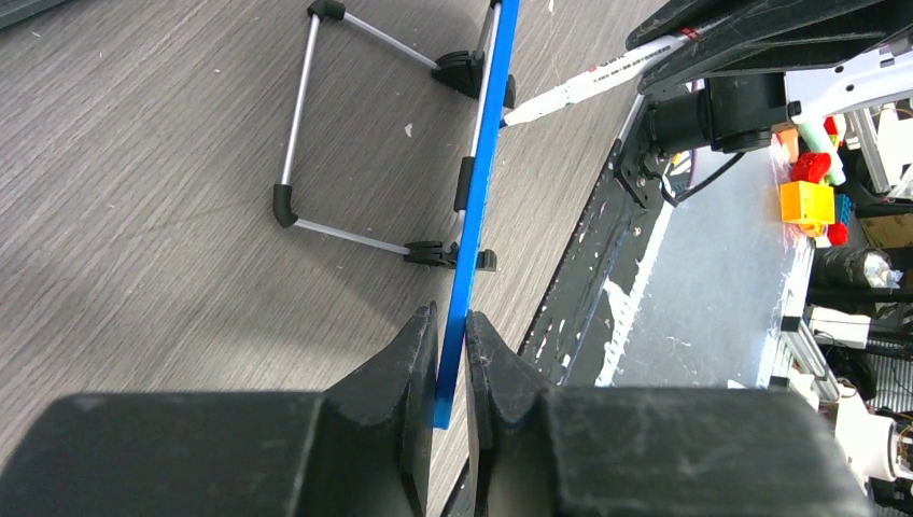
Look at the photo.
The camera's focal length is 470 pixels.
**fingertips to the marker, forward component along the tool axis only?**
About 9.4 cm, forward only.

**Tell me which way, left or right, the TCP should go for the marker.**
right

